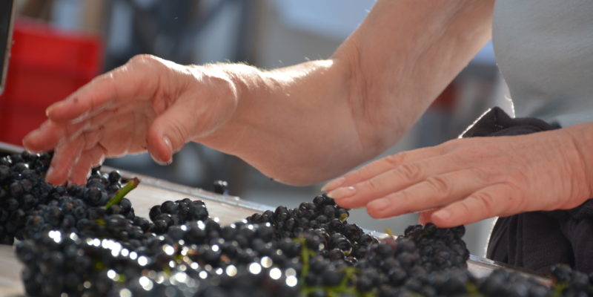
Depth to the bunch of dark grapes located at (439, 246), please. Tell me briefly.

About 80 centimeters from the camera.

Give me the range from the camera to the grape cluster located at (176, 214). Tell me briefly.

Looks like 83 centimeters.

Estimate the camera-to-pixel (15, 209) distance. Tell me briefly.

82 centimeters.

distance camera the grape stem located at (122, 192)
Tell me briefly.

Around 81 centimeters.

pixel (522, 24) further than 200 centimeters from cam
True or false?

false

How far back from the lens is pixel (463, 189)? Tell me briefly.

87 centimeters from the camera.

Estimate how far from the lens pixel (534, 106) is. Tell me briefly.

About 110 centimeters.

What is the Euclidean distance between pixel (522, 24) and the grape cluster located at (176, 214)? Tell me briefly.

approx 46 centimeters

